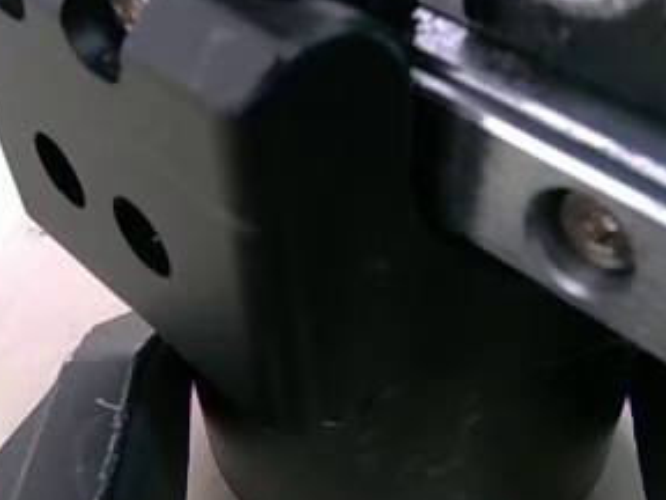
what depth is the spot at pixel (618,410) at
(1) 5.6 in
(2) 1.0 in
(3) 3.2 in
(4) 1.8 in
3
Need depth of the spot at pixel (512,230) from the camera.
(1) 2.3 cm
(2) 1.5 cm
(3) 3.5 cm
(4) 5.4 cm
4
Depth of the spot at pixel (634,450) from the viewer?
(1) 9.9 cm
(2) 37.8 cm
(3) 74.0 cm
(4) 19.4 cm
1
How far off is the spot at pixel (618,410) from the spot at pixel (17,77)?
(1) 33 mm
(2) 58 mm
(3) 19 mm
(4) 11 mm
2
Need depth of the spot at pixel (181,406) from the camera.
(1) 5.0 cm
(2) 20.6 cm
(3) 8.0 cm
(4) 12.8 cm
3
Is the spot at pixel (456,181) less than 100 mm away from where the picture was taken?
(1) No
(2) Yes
2
